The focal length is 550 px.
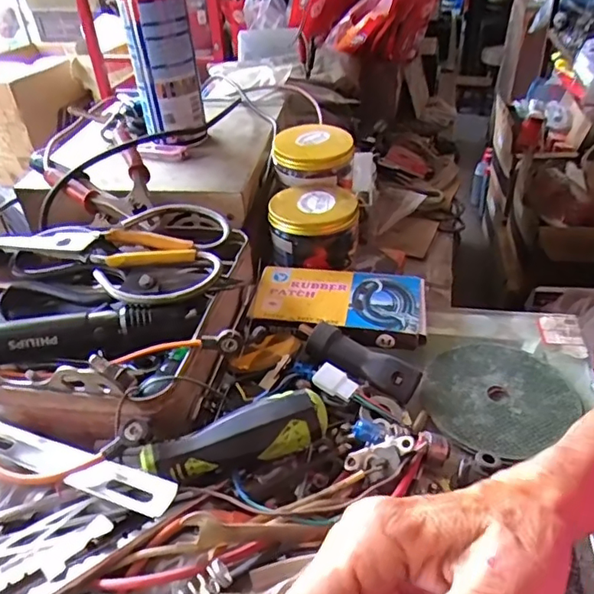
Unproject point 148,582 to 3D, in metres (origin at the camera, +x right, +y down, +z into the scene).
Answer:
(-0.071, 0.137, 0.262)

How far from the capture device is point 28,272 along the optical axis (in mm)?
430

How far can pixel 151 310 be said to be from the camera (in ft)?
1.243

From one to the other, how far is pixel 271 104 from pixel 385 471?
0.528 meters

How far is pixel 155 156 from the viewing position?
23.29 inches

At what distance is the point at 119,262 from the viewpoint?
1.336ft

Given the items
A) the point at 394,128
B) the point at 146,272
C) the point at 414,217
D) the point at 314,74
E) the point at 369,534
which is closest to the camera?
the point at 369,534

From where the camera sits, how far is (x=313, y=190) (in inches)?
20.90

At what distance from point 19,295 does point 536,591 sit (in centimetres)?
40.2

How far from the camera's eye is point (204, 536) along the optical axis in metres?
0.278

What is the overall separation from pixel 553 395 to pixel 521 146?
84.19 inches

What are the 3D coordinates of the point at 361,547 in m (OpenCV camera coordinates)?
(0.021, 0.081, 0.177)

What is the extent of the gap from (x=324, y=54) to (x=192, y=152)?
49.0cm

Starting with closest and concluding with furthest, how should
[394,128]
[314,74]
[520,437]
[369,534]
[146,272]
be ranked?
1. [369,534]
2. [520,437]
3. [146,272]
4. [314,74]
5. [394,128]

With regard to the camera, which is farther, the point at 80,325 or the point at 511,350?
the point at 511,350

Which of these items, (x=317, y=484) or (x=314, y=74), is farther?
(x=314, y=74)

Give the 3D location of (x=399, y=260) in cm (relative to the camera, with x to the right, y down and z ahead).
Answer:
(10.3, -3.7, 55.1)

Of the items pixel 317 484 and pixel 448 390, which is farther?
pixel 448 390

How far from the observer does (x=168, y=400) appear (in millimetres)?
333

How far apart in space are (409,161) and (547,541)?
803 millimetres

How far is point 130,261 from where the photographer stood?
408 mm

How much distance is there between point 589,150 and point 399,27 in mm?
1273

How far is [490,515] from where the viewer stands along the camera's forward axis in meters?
0.187
